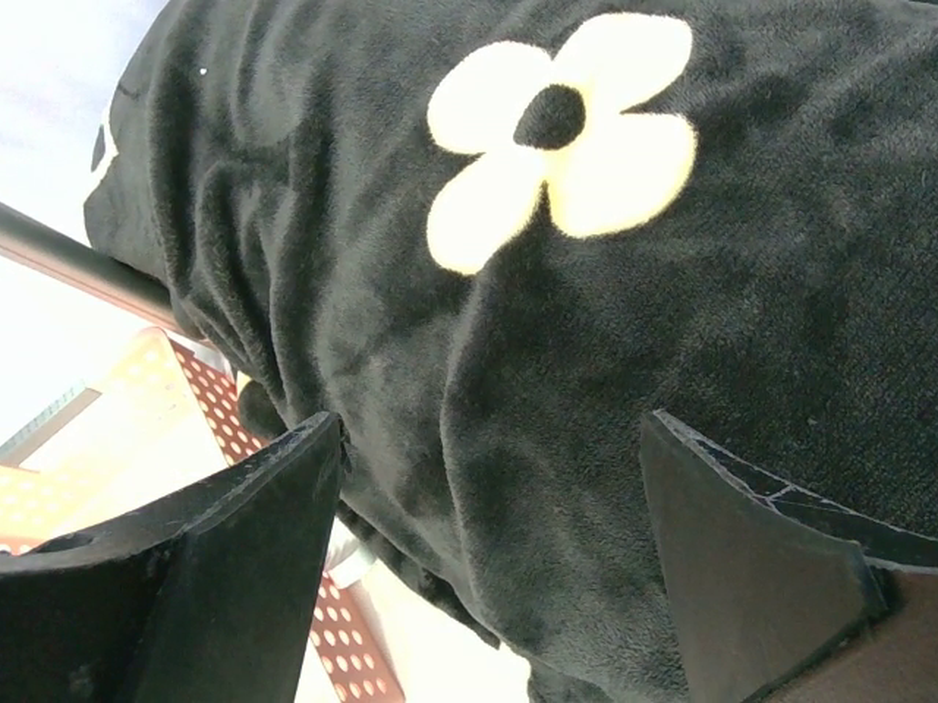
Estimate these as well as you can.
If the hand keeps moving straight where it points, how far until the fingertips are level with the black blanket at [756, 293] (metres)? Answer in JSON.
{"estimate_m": 0.039}

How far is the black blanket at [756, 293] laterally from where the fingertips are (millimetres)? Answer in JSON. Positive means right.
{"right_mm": 72}

